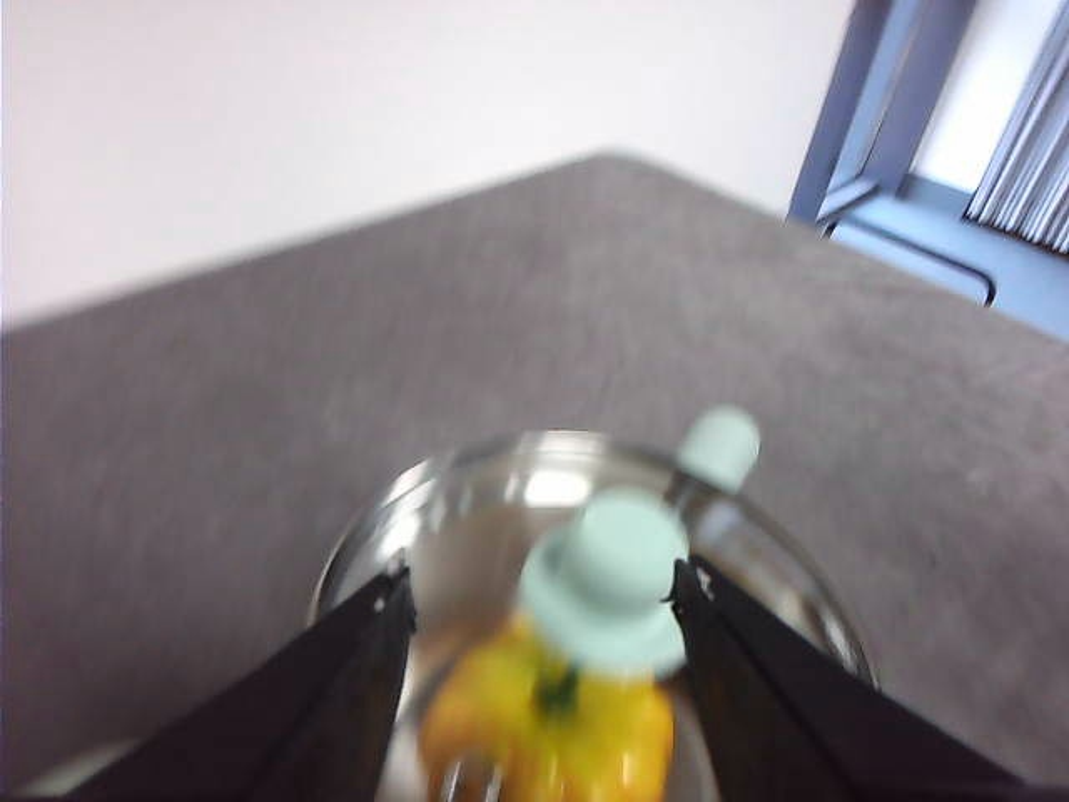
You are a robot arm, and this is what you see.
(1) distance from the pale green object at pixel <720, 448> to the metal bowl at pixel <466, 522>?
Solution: Approx. 119 mm
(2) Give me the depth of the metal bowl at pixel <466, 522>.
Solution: Approx. 249 mm
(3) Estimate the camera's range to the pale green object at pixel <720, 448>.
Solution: Approx. 313 mm
